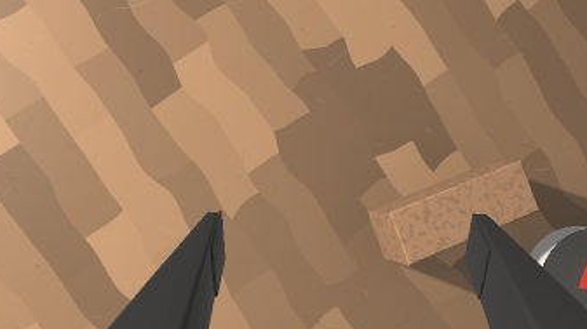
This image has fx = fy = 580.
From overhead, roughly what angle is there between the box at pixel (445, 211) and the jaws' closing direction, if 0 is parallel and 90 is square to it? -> roughly 21 degrees
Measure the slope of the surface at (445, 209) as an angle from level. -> roughly 0 degrees
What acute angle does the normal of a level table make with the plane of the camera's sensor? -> roughly 80 degrees
